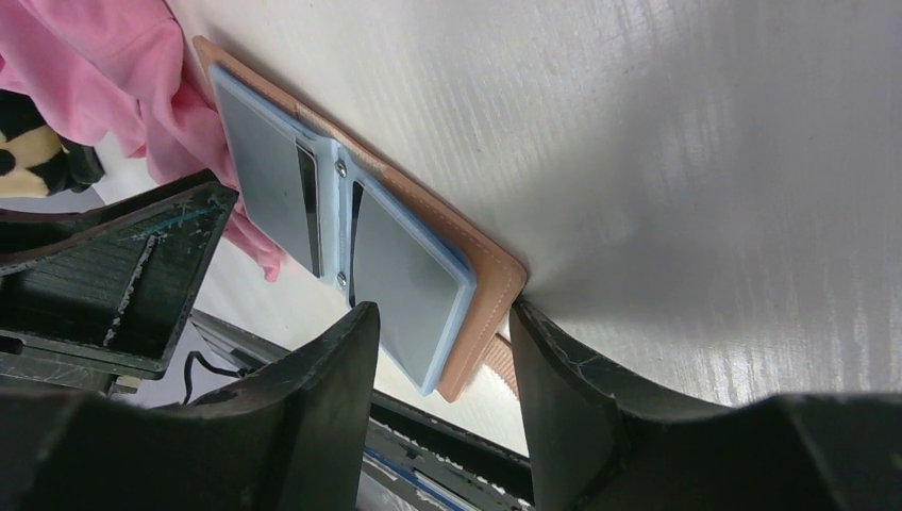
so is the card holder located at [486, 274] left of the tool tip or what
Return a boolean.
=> false
